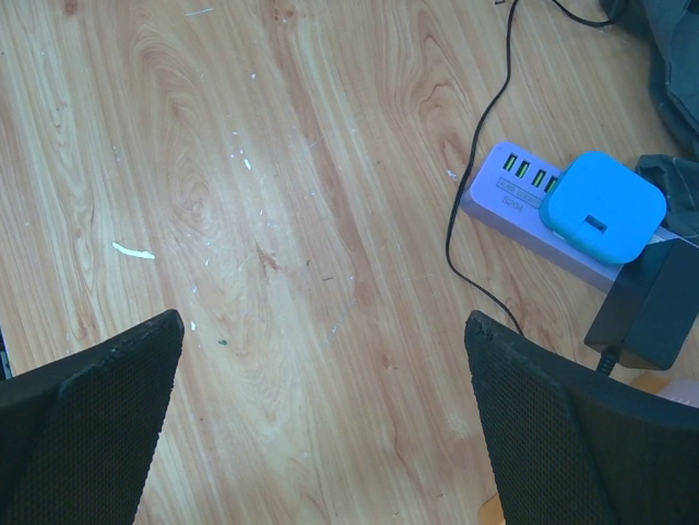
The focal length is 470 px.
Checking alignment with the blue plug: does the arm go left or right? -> right
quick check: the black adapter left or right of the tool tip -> right
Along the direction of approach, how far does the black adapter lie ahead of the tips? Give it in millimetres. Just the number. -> 76
